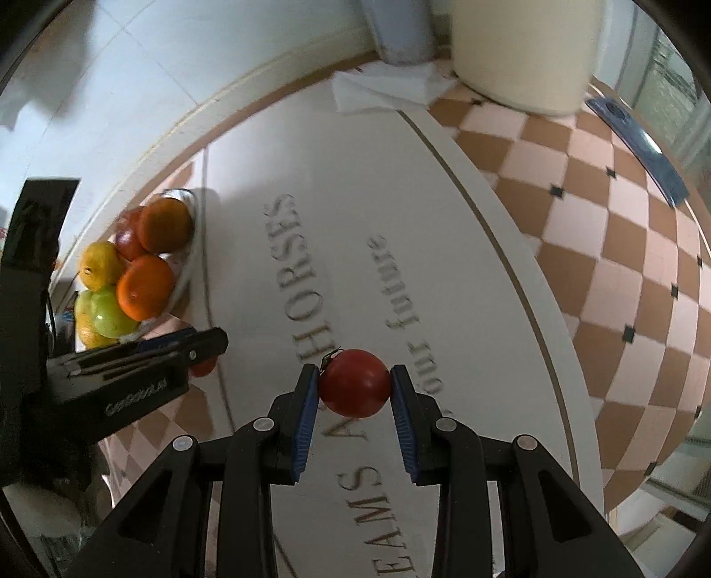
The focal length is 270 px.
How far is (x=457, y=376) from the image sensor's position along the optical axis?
153mm

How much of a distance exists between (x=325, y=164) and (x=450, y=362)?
0.618ft

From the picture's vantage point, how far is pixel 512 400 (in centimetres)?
13.9

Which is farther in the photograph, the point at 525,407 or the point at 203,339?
the point at 203,339

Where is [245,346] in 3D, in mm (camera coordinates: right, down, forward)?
(-83, 34, 197)

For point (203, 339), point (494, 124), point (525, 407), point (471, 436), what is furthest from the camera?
point (494, 124)

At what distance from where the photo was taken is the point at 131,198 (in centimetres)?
33.0

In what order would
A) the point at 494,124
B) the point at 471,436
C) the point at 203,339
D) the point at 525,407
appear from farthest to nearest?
the point at 494,124, the point at 203,339, the point at 525,407, the point at 471,436

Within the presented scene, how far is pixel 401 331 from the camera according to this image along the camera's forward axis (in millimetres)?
169

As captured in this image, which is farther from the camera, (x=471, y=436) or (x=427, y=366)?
(x=427, y=366)

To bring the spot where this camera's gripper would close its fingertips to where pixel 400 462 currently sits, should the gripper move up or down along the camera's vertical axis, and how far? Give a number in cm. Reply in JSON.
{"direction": "down", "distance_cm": 6.3}

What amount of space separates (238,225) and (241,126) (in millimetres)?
169

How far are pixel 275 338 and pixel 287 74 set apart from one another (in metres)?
0.343

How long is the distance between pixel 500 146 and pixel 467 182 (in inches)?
2.20

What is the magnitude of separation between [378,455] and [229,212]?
24.4 cm

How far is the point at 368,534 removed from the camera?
5.44 inches

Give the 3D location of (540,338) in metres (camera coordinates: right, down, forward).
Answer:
(0.116, 0.023, 0.142)

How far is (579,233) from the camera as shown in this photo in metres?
0.146

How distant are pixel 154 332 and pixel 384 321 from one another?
239 millimetres

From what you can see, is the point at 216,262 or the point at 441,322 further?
the point at 216,262

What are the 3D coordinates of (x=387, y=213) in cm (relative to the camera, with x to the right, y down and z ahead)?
(2.4, -6.4, 19.1)

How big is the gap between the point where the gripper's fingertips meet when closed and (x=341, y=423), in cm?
5.5

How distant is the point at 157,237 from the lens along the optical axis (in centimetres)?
19.3

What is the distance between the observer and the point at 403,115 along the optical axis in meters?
0.213

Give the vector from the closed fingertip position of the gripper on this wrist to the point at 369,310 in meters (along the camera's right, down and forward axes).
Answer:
(0.009, -0.031, 0.048)

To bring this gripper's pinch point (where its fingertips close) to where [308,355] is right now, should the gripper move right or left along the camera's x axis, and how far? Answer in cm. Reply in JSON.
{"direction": "left", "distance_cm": 3.2}

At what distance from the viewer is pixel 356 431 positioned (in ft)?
0.526
